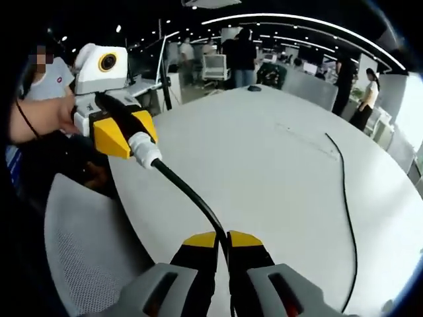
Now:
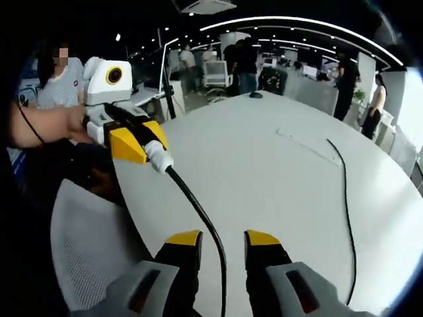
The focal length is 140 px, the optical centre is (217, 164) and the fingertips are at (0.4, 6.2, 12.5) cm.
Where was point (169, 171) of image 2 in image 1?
[157, 165]
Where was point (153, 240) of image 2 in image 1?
[148, 236]
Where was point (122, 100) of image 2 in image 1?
[115, 88]
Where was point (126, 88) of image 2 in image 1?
[119, 76]
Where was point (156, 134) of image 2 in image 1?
[144, 125]
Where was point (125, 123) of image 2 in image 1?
[112, 113]
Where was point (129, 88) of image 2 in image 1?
[124, 77]
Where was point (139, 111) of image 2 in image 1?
[131, 100]
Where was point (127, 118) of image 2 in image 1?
[116, 108]
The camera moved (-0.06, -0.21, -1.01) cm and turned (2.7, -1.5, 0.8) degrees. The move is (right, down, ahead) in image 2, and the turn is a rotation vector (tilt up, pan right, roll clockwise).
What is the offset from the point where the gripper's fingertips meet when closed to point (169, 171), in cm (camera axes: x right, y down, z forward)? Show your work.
Match in image 1: (157, 165)
Lens distortion: small
Corrected for the turn = (157, 165) rotated by (-2.7, 1.5, -0.8) degrees = (161, 172)
Parallax in x = 161 - 169 = -8 px, too small to triangulate
Depth ≈ 11.2 cm
Right of the camera ≈ -4.0 cm
Down from the camera ≈ 0.6 cm
From the fingertips = (right, down, depth) - fingertips = (-4.0, 0.6, 11.2) - (0.4, 6.2, 12.5) = (-4.4, -5.6, -1.3) cm
Between the fingers? no
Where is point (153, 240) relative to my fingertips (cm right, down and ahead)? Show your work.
Match in image 1: (148, 236)
Lens distortion: too large to triangulate
Depth ≈ 24.0 cm
Right of the camera ≈ -13.4 cm
Down from the camera ≈ 16.1 cm
From the fingertips = (right, down, depth) - fingertips = (-13.4, 16.1, 24.0) - (0.4, 6.2, 12.5) = (-13.8, 9.9, 11.5) cm
Between the fingers? no
